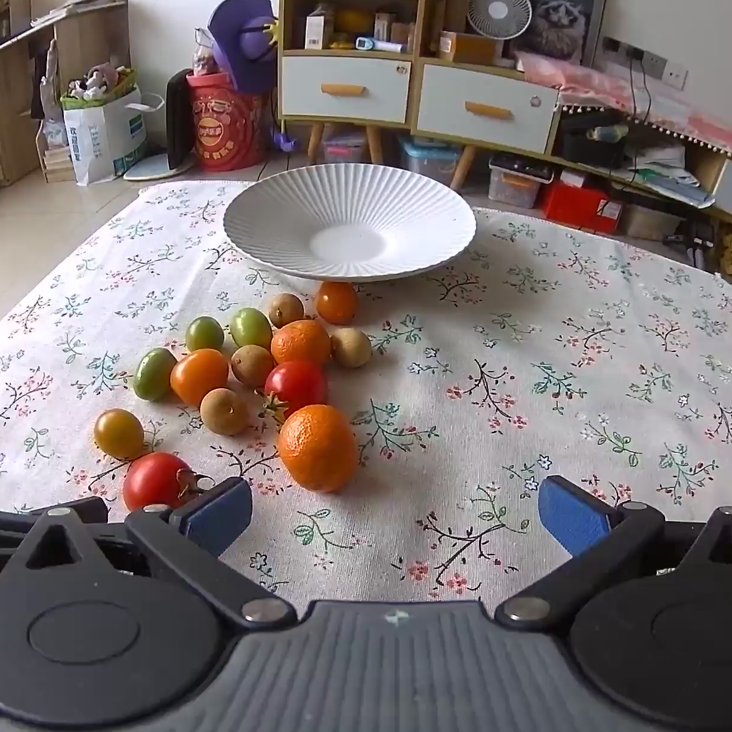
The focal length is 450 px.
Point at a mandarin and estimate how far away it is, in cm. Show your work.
Position in the image: (318, 447)
Edges: (310, 405), (325, 493)
Span in the image = √((325 - 310)² + (493 - 405)²) = 89 px
Real span ≈ 4.1 cm
Distance = focal length · real span / span in the image = 450 · 4.1 / 89 = 20.7 cm
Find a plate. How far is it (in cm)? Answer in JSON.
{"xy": [349, 234], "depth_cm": 36.5}
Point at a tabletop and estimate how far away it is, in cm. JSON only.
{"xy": [608, 389], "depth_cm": 27.5}
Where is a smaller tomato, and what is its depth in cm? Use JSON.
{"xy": [119, 432], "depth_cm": 20.1}
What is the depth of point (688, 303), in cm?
36.4
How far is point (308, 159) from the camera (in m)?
1.164
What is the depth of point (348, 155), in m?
1.146
